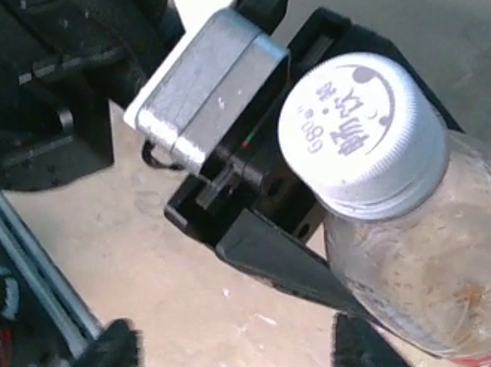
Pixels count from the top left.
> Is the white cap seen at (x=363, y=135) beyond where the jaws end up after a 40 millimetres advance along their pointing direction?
Nope
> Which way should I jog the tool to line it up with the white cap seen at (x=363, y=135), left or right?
right
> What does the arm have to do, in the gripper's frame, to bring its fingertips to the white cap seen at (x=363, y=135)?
Right by 23 millimetres, then up by 25 millimetres, then forward by 28 millimetres
